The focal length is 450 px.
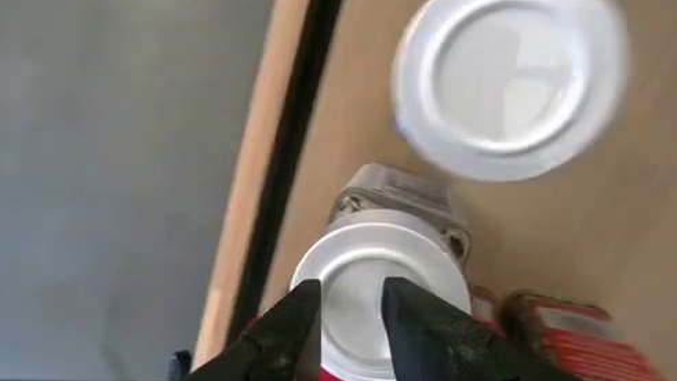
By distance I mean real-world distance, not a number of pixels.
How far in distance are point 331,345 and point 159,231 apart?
3.156ft

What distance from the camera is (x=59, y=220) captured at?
100.9cm

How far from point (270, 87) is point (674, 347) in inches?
8.13

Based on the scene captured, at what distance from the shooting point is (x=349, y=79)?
7.46 inches

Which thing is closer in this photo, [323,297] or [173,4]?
[323,297]

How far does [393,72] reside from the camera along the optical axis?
0.187 meters

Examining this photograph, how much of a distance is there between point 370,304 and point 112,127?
3.242 ft

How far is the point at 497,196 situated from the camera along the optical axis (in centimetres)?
19.2

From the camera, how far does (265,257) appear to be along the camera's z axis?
0.219 m

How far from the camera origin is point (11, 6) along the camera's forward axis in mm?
908

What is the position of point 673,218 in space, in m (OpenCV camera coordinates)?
(0.133, 0.012, 0.184)

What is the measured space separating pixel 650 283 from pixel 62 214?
1.127 meters

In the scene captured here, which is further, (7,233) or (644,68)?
(7,233)

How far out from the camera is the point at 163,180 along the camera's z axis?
0.950 m

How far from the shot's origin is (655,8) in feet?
0.556

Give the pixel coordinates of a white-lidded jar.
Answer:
(374, 297)

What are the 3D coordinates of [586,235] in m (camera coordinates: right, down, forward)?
(0.103, 0.019, 0.191)

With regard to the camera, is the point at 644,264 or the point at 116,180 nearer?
the point at 644,264
